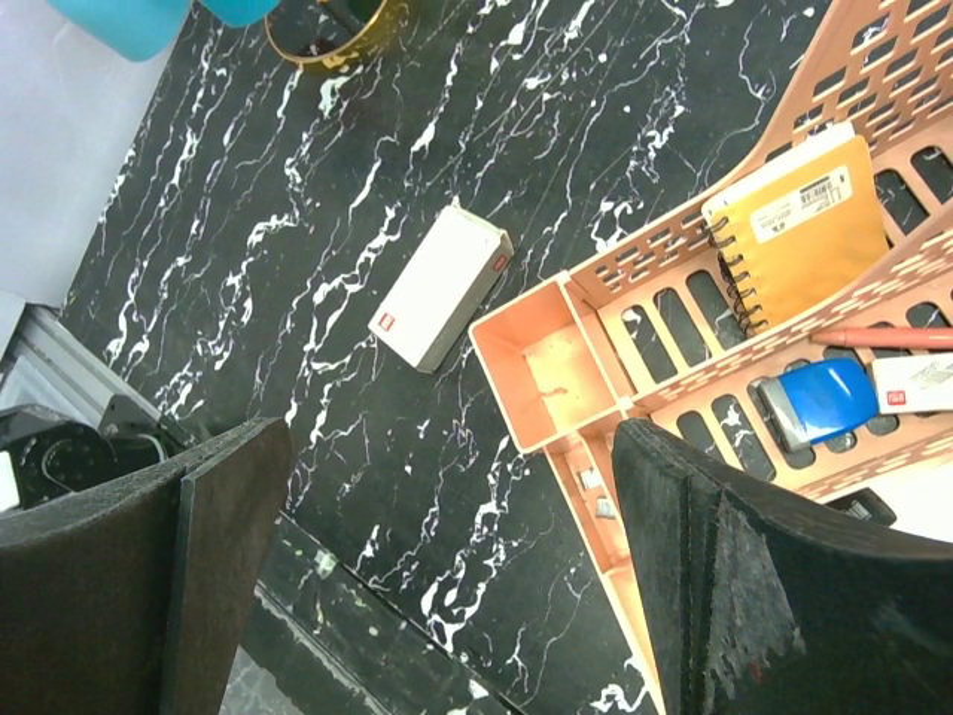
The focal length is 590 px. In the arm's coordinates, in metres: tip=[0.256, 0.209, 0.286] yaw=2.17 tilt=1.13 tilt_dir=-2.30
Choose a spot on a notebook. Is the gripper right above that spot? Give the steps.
Notebook: at (795, 230)
Where the gripper would land: (640, 456)
Gap right in the image ≈ 0.099 m
Gap up in the image ≈ 0.115 m
Image right, in the arm's axes = (cos(yaw), sin(yaw)) = (cos(2.17), sin(2.17)) = (-0.564, 0.826)
Image up, in the arm's axes = (-sin(yaw), cos(yaw)) = (-0.826, -0.564)
Move = gap right × image right + gap up × image up = 0.099 × (-0.564, 0.826) + 0.115 × (-0.826, -0.564) = (-0.151, 0.017) m
New position = tip + move = (0.256, 0.209) + (-0.151, 0.017) = (0.105, 0.226) m
Distance to move = √((-0.151)² + 0.017²) = 0.152 m
Lined up (within 0.02 m)? 0.152 ≥ 0.02, so no
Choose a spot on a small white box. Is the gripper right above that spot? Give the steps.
Small white box: at (428, 309)
Where the gripper would land: (640, 456)
Gap right in the image ≈ -0.141 m
Gap up in the image ≈ 0.108 m
Image right, in the arm's axes = (cos(yaw), sin(yaw)) = (cos(2.17), sin(2.17)) = (-0.564, 0.826)
Image up, in the arm's axes = (-sin(yaw), cos(yaw)) = (-0.826, -0.564)
Move = gap right × image right + gap up × image up = -0.141 × (-0.564, 0.826) + 0.108 × (-0.826, -0.564) = (-0.010, -0.177) m
New position = tip + move = (0.256, 0.209) + (-0.010, -0.177) = (0.246, 0.032) m
Distance to move = √((-0.010)² + (-0.177)²) = 0.177 m
Lined up (within 0.02 m)? 0.177 ≥ 0.02, so no
